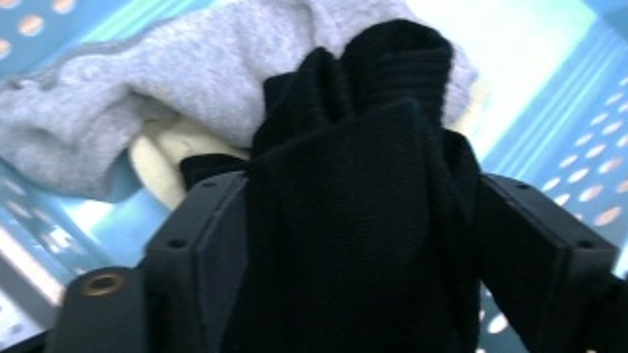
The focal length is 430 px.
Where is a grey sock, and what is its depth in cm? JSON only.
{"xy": [130, 96], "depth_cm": 15.9}
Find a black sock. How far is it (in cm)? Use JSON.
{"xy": [359, 256], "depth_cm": 10.9}
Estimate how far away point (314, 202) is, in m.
0.11
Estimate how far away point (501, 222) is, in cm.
9.1
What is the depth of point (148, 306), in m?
0.07
